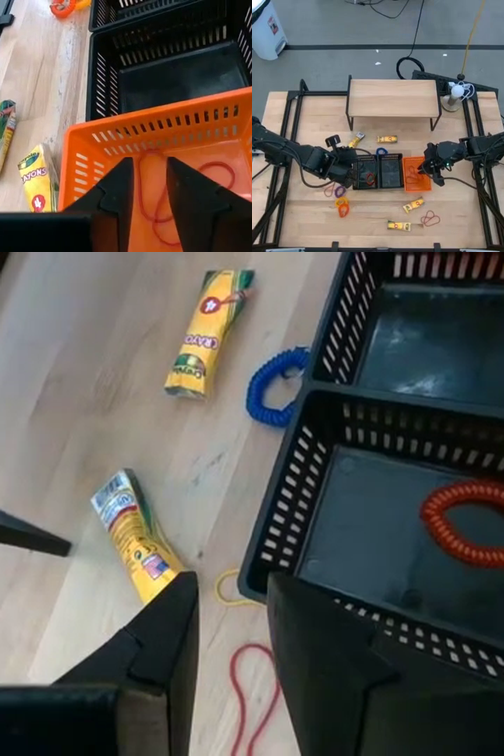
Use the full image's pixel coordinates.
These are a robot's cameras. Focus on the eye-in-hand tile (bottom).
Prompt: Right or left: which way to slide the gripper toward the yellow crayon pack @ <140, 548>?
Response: Left

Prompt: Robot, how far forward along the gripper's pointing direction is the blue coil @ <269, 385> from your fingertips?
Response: 21.0 centimeters

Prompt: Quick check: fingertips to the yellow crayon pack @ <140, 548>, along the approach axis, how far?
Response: 15.3 centimeters

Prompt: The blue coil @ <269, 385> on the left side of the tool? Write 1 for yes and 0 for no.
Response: 0

